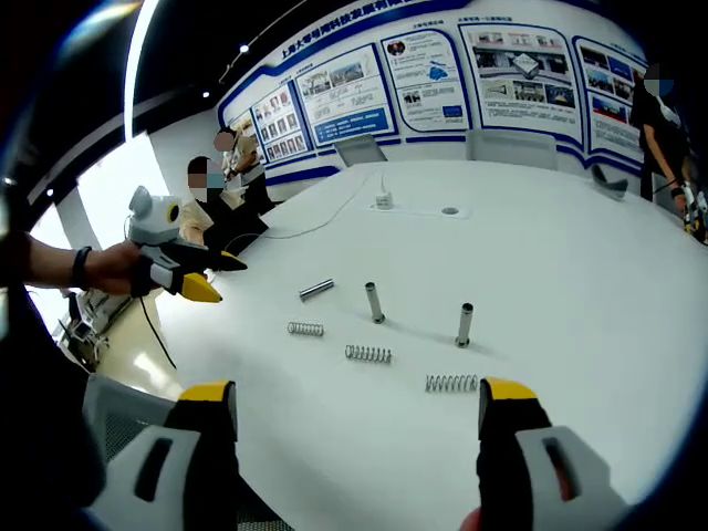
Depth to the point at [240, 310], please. The distance from the camera to the point at [240, 310] is 0.39 m.
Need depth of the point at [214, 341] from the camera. The range from the camera to the point at [214, 341] is 0.33 m.
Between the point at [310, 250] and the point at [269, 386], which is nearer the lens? Depth-wise, of the point at [269, 386] and the point at [310, 250], the nearer is the point at [269, 386].
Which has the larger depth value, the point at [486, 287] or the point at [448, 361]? Given the point at [486, 287] and the point at [448, 361], the farther one from the lens is the point at [486, 287].
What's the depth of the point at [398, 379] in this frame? The estimated depth of the point at [398, 379] from the camera is 0.22 m.
